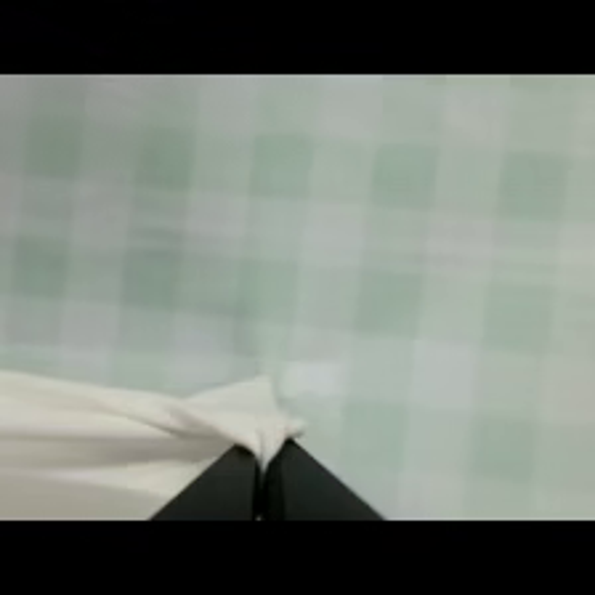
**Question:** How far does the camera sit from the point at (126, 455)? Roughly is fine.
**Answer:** 37 centimetres

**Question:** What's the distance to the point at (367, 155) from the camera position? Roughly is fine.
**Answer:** 40 centimetres

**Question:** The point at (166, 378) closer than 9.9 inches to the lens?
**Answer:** no

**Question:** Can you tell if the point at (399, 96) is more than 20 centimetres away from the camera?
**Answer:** yes

